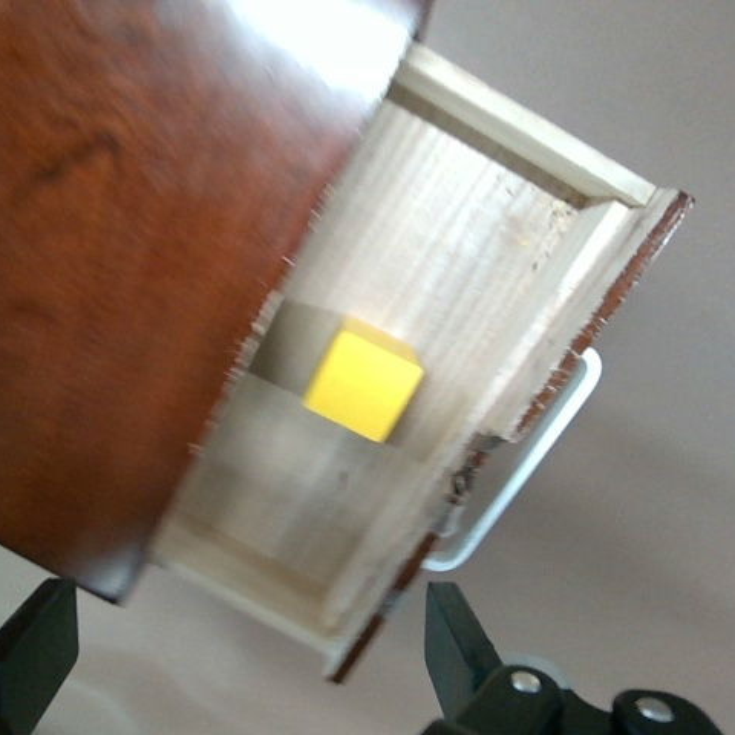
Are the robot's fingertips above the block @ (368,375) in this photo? No.
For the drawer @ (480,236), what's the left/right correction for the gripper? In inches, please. Roughly 4.7 in to the right for the drawer @ (480,236).
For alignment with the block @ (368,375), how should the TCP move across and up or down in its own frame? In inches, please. The alignment correction needed for the block @ (368,375) in gripper coordinates is 2.1 in to the right and 1.9 in up.
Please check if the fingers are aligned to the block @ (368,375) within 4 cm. no
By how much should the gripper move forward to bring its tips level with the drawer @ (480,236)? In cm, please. 18.8 cm along the approach axis.
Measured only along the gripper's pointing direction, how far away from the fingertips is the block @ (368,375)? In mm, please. 161 mm ahead.
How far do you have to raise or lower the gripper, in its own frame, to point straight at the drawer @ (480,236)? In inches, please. The gripper's vertical error to the drawer @ (480,236), expressed in its own frame, is 4.9 in up.
